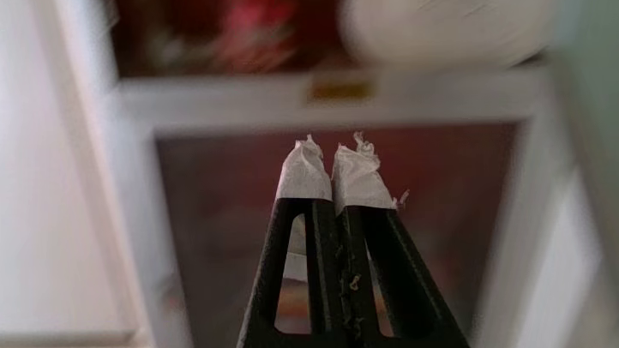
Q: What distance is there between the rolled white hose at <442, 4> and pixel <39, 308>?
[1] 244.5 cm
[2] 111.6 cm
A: 2
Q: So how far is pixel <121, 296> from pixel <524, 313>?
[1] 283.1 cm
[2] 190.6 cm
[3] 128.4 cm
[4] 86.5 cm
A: 4
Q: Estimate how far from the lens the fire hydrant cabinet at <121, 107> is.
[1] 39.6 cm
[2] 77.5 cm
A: 2
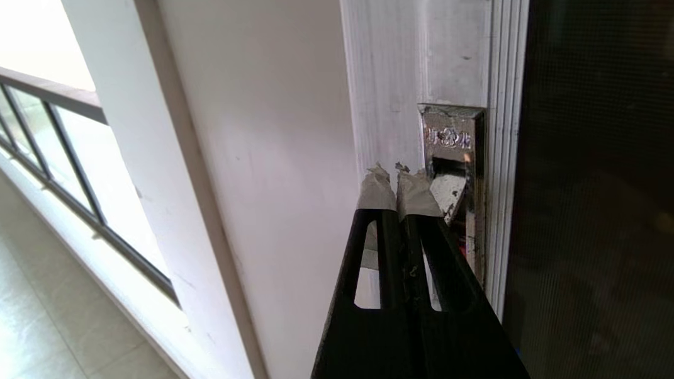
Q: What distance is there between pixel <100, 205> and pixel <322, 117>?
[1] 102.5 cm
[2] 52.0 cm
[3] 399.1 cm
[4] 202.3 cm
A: 4
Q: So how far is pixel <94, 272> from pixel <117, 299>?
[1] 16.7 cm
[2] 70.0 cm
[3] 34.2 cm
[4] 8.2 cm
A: 3
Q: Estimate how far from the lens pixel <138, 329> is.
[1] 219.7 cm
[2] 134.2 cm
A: 1
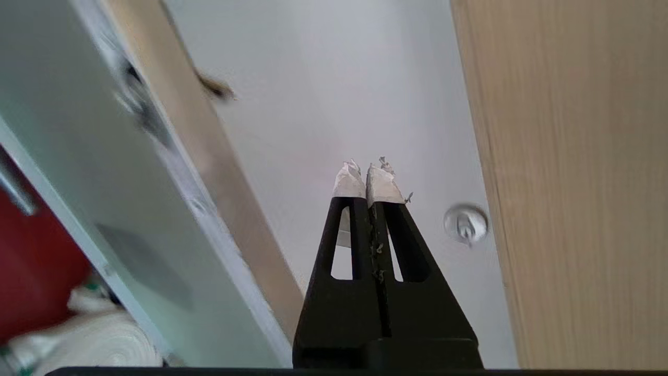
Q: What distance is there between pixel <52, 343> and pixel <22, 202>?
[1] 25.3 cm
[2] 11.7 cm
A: 1
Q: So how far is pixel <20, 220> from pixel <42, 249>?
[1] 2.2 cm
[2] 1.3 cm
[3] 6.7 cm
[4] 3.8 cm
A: 3
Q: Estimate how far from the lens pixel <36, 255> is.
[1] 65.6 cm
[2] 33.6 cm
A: 1
